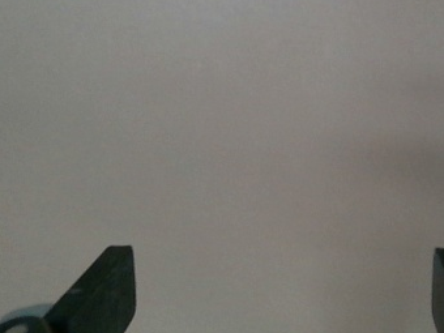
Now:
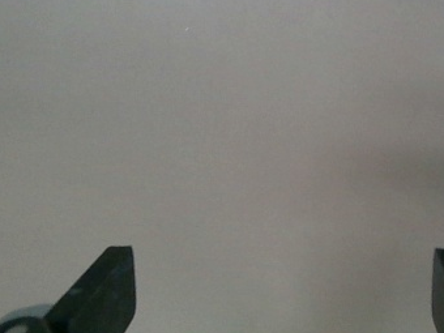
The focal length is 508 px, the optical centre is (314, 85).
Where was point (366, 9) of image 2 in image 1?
[374, 40]
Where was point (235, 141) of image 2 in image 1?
[250, 173]
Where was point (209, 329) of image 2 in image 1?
out of view
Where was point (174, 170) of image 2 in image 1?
[191, 202]
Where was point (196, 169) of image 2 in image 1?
[213, 201]
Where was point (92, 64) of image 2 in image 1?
[107, 102]
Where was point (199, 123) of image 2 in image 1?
[214, 156]
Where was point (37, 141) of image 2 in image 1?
[56, 179]
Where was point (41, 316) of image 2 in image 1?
on the gripper
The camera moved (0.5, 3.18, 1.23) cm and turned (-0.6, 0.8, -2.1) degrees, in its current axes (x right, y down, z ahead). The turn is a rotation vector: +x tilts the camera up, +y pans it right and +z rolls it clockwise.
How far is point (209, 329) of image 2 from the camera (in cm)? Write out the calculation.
In image 1: out of view, so can't triangulate
Estimated depth ≈ 69.5 cm
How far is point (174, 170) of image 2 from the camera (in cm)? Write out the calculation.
In image 1: (191, 202)
Lens distortion: small
Corrected for the turn = (191, 202) rotated by (0.6, -0.8, 2.1) degrees = (180, 192)
Parallax in y = 192 - 170 = 22 px
Pixels from centre = 192 - 85 = 107 px
Depth = (focal length * move down - pixels from centre * move ahead) / parallax = (508 * 3.18 - 107 * 1.23) / 22 = (1615.44 - 131.61) / 22 = 1483.83 / 22 = 67.4 cm
